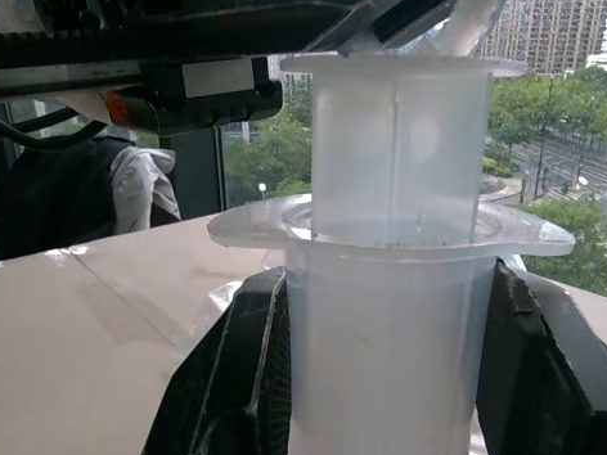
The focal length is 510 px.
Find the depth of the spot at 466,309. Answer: Estimated at 7.6 cm.
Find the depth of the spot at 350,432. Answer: Estimated at 8.4 cm.
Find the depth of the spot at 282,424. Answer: Estimated at 7.6 cm.
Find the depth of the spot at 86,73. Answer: Estimated at 9.7 cm.
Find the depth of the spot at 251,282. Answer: Estimated at 8.9 cm.
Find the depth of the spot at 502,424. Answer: Estimated at 7.1 cm.
